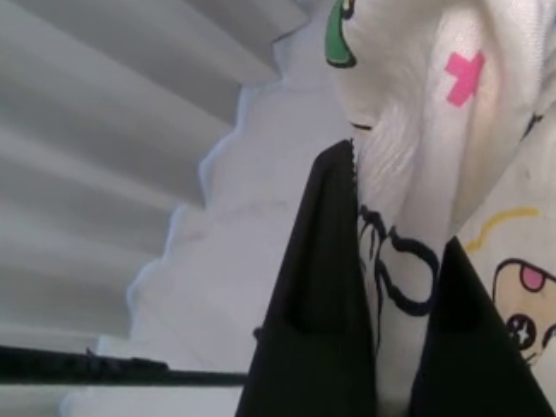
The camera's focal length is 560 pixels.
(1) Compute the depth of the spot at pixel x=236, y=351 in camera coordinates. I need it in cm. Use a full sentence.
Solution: The camera sees the spot at pixel x=236, y=351 at a depth of 138.3 cm.
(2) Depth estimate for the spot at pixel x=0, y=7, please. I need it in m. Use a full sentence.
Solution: Along the camera's viewing axis, the spot at pixel x=0, y=7 is 1.083 m out.
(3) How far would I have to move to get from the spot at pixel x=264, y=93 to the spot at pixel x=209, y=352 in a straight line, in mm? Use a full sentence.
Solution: The vector from the spot at pixel x=264, y=93 to the spot at pixel x=209, y=352 has a length of 711 mm.
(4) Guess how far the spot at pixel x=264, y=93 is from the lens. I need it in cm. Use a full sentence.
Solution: The range from the camera to the spot at pixel x=264, y=93 is 156.8 cm.
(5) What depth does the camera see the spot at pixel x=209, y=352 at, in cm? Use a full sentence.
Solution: The range from the camera to the spot at pixel x=209, y=352 is 143.5 cm.
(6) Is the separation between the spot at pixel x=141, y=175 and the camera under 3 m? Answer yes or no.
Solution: Yes.
